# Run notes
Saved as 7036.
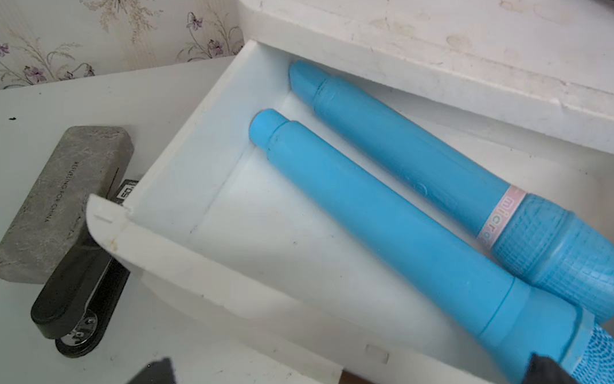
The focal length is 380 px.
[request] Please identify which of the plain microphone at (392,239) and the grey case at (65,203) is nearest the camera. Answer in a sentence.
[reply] Of the grey case at (65,203) and the plain microphone at (392,239), the one nearer the lens is the plain microphone.
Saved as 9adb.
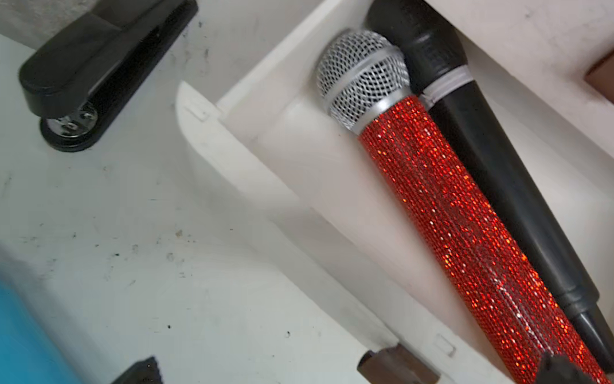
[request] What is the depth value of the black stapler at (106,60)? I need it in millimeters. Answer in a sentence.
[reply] The camera sees the black stapler at (106,60) at a depth of 259 millimetres.
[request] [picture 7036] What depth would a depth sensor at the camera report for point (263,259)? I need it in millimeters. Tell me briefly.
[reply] The camera is separated from point (263,259) by 227 millimetres.
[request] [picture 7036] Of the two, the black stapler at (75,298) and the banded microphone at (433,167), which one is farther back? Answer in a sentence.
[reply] Of the black stapler at (75,298) and the banded microphone at (433,167), the one farther from the camera is the black stapler.
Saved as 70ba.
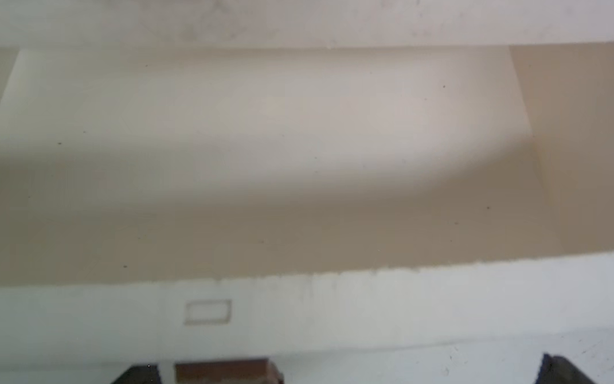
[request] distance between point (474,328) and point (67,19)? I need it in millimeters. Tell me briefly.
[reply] The Euclidean distance from point (474,328) to point (67,19) measures 119 millimetres.
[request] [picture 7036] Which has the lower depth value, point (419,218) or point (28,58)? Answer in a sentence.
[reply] Between point (28,58) and point (419,218), the nearer to the camera turns out to be point (419,218).
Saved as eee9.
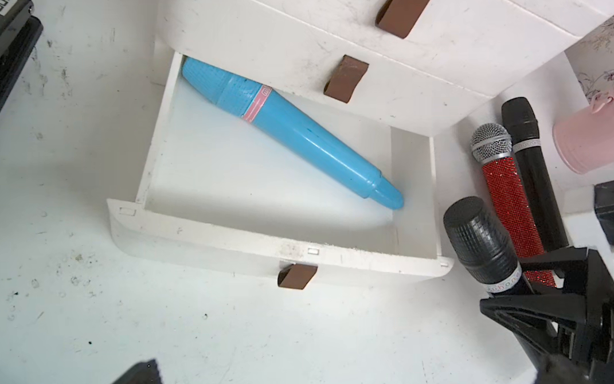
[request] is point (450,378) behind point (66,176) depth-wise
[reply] Yes.
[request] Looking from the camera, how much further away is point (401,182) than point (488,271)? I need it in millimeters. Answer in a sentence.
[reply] Along the optical axis, point (401,182) lies beyond point (488,271) by 105 millimetres.
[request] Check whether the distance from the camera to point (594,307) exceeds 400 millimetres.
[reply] No.
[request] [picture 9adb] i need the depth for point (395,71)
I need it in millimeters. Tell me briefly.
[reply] The camera's distance to point (395,71) comes out to 190 millimetres.
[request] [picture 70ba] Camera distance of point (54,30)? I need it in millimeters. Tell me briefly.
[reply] The camera's distance to point (54,30) comes out to 102 millimetres.
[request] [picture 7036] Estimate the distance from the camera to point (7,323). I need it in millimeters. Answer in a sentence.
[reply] Judging by eye, point (7,323) is 380 millimetres from the camera.
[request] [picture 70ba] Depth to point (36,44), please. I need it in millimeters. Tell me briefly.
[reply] The distance from the camera to point (36,44) is 106 millimetres.
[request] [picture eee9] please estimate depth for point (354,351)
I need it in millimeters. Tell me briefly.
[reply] Point (354,351) lies at roughly 355 millimetres from the camera.
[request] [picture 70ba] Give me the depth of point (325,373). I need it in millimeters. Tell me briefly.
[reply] From the lens, point (325,373) is about 210 millimetres away.
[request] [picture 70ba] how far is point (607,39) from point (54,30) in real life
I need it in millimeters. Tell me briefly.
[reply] From point (54,30) to point (607,39) it is 151 millimetres.
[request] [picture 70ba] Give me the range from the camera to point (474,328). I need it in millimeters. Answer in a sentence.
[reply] Judging by eye, point (474,328) is 86 millimetres from the camera.
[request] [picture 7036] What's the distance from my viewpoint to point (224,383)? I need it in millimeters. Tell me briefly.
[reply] Point (224,383) is at a depth of 346 millimetres.
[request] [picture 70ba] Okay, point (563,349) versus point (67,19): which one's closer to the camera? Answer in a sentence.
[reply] Of point (67,19) and point (563,349), the one nearer the lens is point (67,19).
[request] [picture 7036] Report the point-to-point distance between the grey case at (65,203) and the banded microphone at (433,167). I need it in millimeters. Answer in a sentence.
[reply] Taking depth into account, the grey case at (65,203) and the banded microphone at (433,167) are 358 millimetres apart.
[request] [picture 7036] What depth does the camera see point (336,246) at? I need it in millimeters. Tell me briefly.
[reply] Point (336,246) is at a depth of 228 millimetres.
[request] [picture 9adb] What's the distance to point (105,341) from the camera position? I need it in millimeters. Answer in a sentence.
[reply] Relative to the camera, point (105,341) sits at a depth of 254 millimetres.
